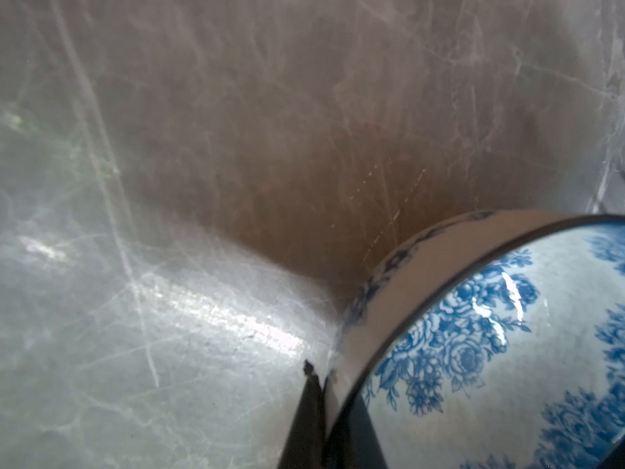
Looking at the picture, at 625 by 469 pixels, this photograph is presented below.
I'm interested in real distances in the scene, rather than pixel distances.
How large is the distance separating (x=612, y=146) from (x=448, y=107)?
104mm

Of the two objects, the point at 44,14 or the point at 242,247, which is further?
the point at 242,247

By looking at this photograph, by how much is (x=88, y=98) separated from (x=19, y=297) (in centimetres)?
5.7

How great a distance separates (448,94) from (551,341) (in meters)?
0.100

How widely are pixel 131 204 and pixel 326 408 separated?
0.239ft

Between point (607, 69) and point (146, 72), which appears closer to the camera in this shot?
point (146, 72)

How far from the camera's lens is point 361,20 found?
85 millimetres

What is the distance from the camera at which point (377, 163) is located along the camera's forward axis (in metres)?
0.106

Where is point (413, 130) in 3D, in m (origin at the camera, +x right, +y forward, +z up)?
(0.036, 0.104, 0.034)

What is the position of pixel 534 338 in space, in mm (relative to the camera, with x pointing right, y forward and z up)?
(91, 123, -39)

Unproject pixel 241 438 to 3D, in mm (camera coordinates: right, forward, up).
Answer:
(-31, 145, -85)

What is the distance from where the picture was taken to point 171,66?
7.8 centimetres

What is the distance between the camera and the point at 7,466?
0.115 m

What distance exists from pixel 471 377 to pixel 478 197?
0.072m

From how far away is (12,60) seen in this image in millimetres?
70

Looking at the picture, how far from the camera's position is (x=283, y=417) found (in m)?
0.148

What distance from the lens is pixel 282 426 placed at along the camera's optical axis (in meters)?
0.151

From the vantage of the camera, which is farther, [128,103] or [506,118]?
[506,118]

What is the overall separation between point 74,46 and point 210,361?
0.099 m

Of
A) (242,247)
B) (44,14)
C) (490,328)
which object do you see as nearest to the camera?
(44,14)

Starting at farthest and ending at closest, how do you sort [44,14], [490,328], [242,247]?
[490,328]
[242,247]
[44,14]

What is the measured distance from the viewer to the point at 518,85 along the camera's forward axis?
0.356 ft

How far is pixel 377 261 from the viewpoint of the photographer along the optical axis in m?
0.124
